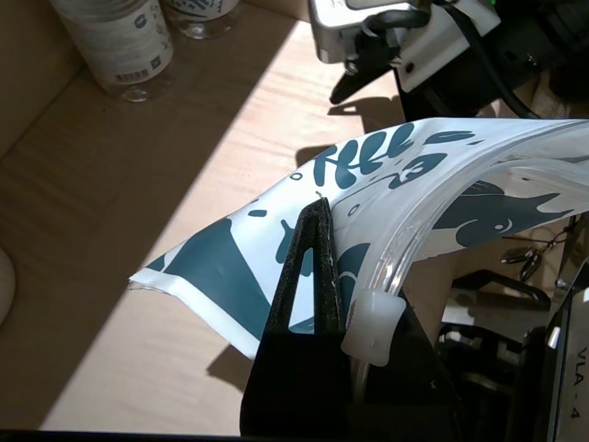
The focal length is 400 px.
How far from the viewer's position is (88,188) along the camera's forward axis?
0.31 metres

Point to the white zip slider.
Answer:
[372, 328]

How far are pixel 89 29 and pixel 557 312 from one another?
0.49m

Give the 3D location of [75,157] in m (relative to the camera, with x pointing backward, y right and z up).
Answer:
(-0.319, -0.175, 0.050)

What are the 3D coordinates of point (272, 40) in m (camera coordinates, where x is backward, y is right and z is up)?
(-0.380, -0.021, 0.170)

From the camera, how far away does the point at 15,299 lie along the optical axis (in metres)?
0.27

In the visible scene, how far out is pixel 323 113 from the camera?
34.4 centimetres

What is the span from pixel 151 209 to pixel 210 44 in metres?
0.18

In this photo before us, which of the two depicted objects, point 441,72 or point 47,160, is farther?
point 47,160

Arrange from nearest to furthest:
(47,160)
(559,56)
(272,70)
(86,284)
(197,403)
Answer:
(559,56) → (197,403) → (86,284) → (47,160) → (272,70)

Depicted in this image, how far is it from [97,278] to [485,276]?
77.5 cm

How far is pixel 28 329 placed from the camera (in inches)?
10.21

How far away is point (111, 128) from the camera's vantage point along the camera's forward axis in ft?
1.09

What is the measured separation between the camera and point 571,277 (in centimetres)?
40.8

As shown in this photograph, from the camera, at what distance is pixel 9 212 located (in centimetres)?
29.7

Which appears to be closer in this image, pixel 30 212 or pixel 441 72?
pixel 441 72

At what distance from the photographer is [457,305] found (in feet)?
2.61

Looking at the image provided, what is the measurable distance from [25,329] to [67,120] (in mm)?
174
